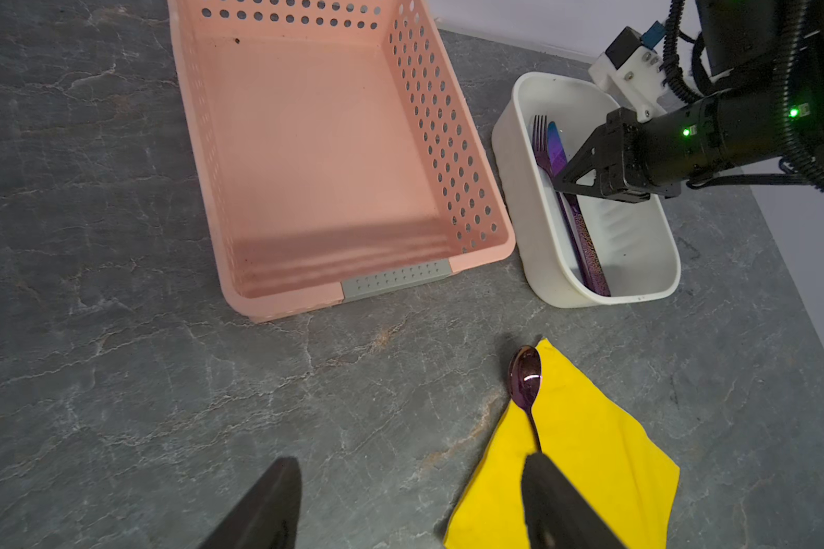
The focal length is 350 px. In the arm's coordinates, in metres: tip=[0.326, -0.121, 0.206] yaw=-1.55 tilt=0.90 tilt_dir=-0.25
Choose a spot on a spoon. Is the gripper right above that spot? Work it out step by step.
Spoon: at (525, 366)
Going straight down, the gripper lands at: (316, 450)
Error right in the image ≈ 0.176 m
Error up in the image ≈ 0.063 m
Image right, in the arm's axes = (cos(yaw), sin(yaw)) = (cos(-1.55), sin(-1.55)) = (0.021, -1.000)
Image up, in the arm's axes = (-sin(yaw), cos(yaw)) = (1.000, 0.021)
Move = error right · image right + error up · image up = 0.176 · (0.021, -1.000) + 0.063 · (1.000, 0.021) = (0.067, -0.175) m
Target = tip + move = (0.326, -0.121) + (0.067, -0.175) = (0.393, -0.296) m
Length of the move = √(0.067² + (-0.175)²) = 0.187 m
Lined up (within 0.02 m)? 0.187 ≥ 0.02, so no
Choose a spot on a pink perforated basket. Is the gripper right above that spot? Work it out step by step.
Pink perforated basket: at (355, 205)
Going straight down, the gripper lands at: (316, 450)
Error right in the image ≈ 0.017 m
Error up in the image ≈ 0.197 m
Image right, in the arm's axes = (cos(yaw), sin(yaw)) = (cos(-1.55), sin(-1.55)) = (0.021, -1.000)
Image up, in the arm's axes = (-sin(yaw), cos(yaw)) = (1.000, 0.021)
Move = error right · image right + error up · image up = 0.017 · (0.021, -1.000) + 0.197 · (1.000, 0.021) = (0.197, -0.013) m
Target = tip + move = (0.326, -0.121) + (0.197, -0.013) = (0.523, -0.134) m
Length of the move = √(0.197² + (-0.013)²) = 0.197 m
Lined up (within 0.02 m)? 0.197 ≥ 0.02, so no
